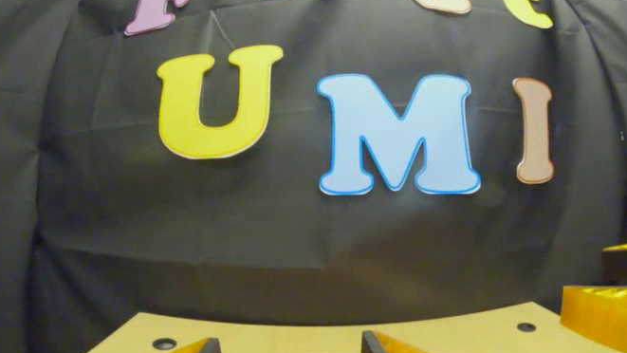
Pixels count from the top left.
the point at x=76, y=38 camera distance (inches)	32.5
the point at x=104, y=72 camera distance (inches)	31.3
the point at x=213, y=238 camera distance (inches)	27.2
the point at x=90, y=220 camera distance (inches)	27.3
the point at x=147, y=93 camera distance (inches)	30.7
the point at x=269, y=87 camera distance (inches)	30.2
